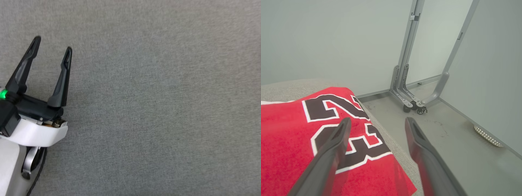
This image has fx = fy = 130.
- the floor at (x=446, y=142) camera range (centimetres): 73.0
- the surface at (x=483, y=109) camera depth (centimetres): 72.1
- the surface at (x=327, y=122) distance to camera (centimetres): 12.4
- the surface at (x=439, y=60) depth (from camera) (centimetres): 114.4
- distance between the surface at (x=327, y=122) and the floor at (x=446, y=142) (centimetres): 73.1
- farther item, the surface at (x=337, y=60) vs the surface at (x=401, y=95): surface at (x=401, y=95)
